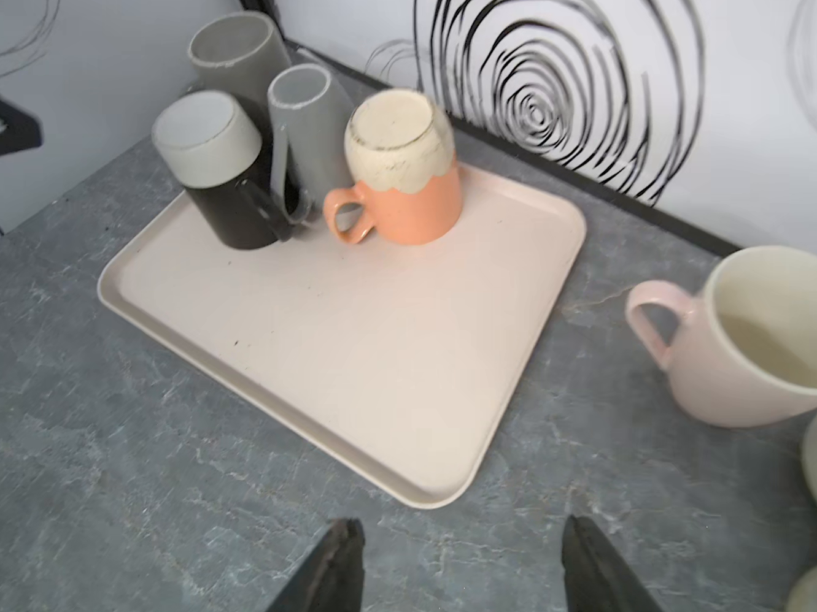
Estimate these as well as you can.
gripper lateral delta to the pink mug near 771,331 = right 0.19 m
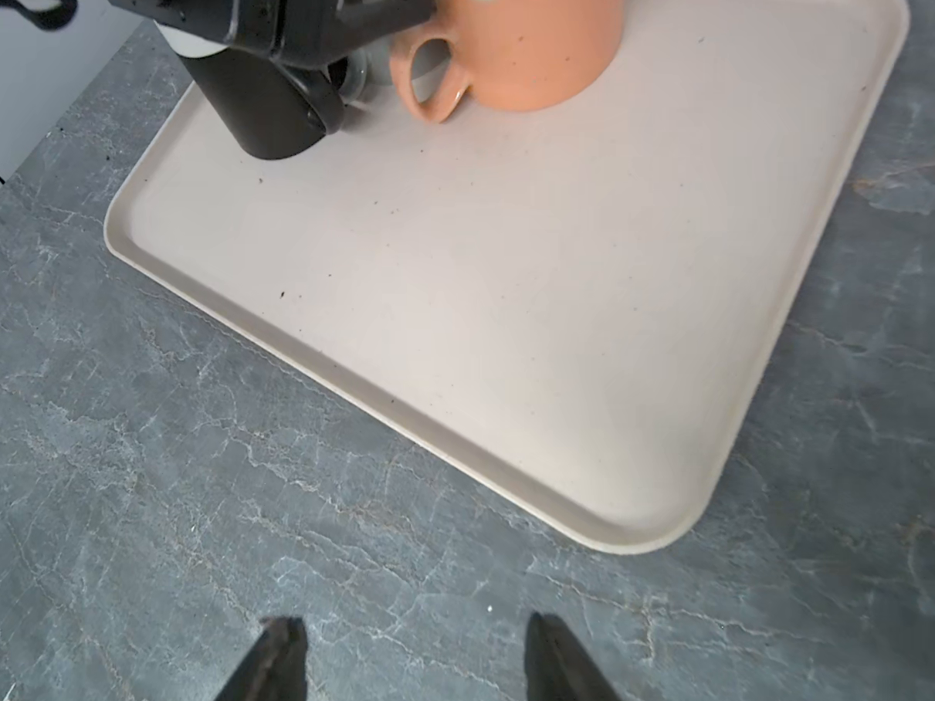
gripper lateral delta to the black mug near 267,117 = left 0.08 m
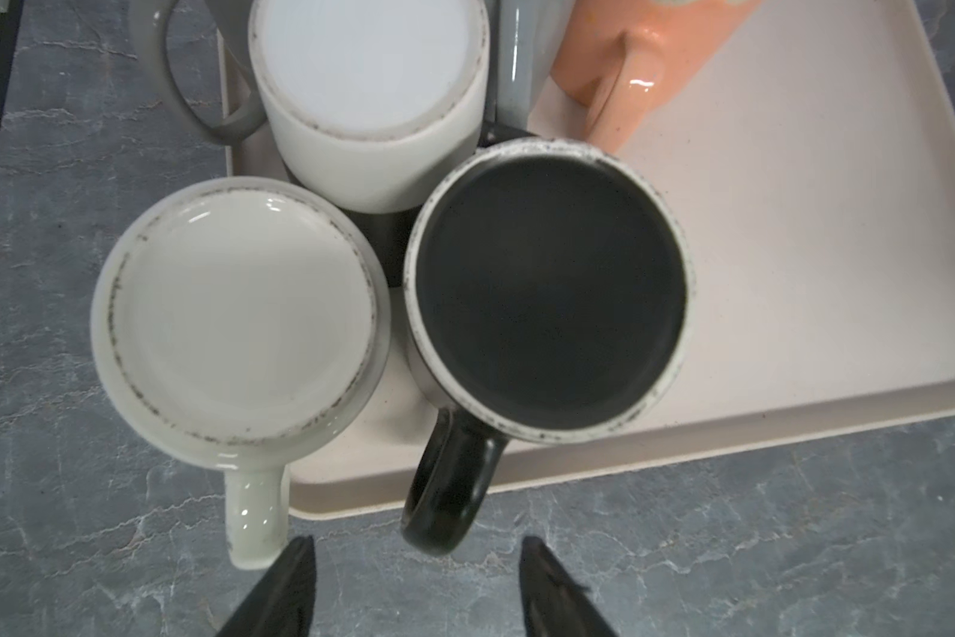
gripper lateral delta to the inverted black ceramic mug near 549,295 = right 0.04 m
